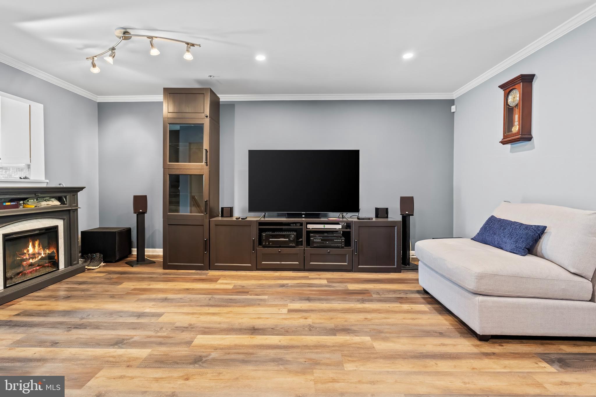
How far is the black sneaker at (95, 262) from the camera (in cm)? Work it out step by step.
Edges: (84, 256), (102, 256)
Real size across the view ≈ 24.9 cm
Size in the image = 102 - 84 = 18 px
Focal length ≈ 270 px
Distance = focal length · real size / size in the image = 270 · 24.9 / 18 = 373.5 cm
